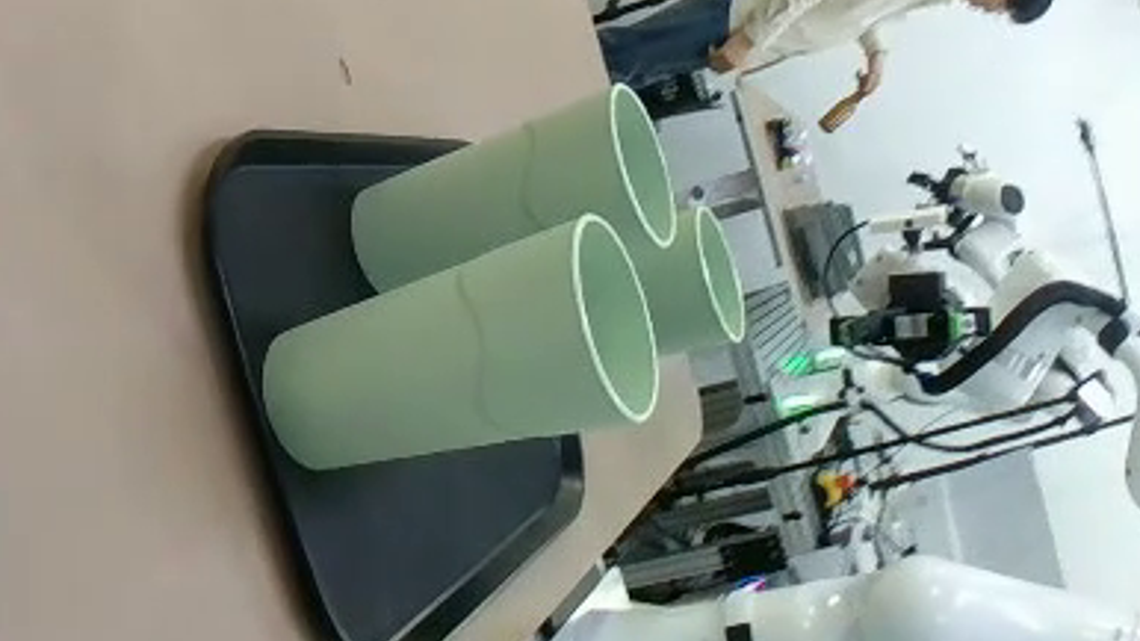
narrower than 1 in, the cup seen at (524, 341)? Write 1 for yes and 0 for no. 0
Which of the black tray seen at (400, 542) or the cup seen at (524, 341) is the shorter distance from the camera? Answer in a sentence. Between the cup seen at (524, 341) and the black tray seen at (400, 542), the nearer to the camera turns out to be the cup.
